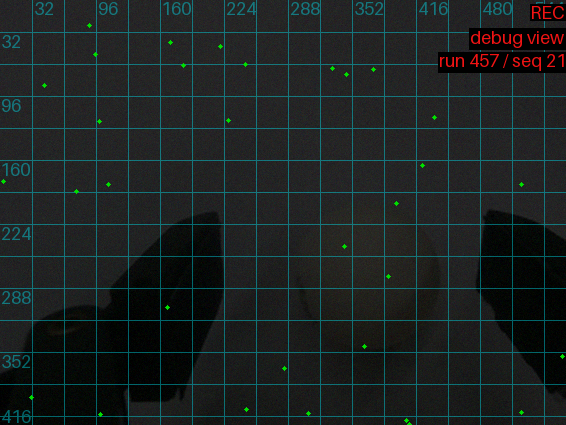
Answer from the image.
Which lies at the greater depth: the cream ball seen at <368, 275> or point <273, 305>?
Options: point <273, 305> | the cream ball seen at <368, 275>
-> point <273, 305>
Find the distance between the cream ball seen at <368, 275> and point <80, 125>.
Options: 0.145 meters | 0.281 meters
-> 0.145 meters
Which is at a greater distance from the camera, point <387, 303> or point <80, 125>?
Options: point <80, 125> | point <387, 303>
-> point <80, 125>
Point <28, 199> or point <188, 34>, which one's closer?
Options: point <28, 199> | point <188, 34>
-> point <28, 199>
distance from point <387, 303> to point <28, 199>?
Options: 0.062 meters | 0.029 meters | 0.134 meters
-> 0.134 meters
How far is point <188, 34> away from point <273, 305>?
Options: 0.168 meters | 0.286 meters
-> 0.168 meters
